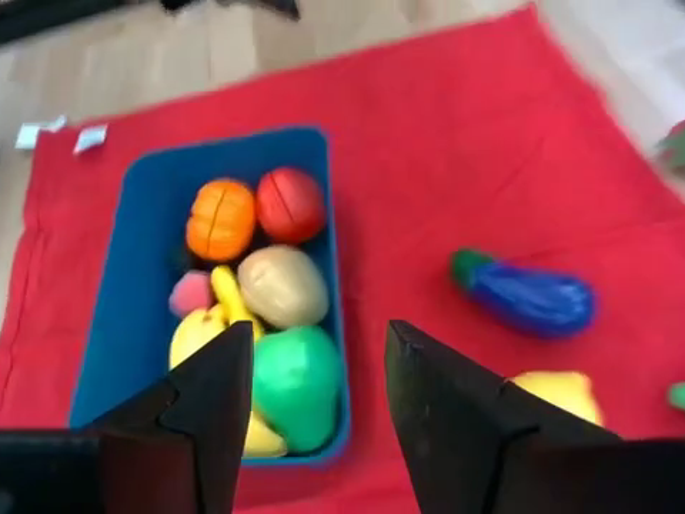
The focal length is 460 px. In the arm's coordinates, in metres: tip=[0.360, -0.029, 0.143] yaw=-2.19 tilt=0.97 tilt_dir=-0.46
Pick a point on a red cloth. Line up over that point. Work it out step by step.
Red cloth: at (485, 162)
Going straight down, the gripper lands at: (369, 463)
Error right in the picture ≈ 0.097 m
Error up in the picture ≈ 0.184 m
Picture right, in the arm's axes = (cos(yaw), sin(yaw)) = (cos(-2.19), sin(-2.19)) = (-0.580, -0.814)
Picture up, in the arm's axes = (-sin(yaw), cos(yaw)) = (0.814, -0.580)
Move = error right × picture right + error up × picture up = 0.097 × (-0.580, -0.814) + 0.184 × (0.814, -0.580) = (0.094, -0.186) m
Goal = tip + move = (0.360, -0.029) + (0.094, -0.186) = (0.454, -0.215) m
Distance to move = √(0.094² + (-0.186)²) = 0.208 m
Already lined up (within 0.02 m)? 0.208 ≥ 0.02, so no
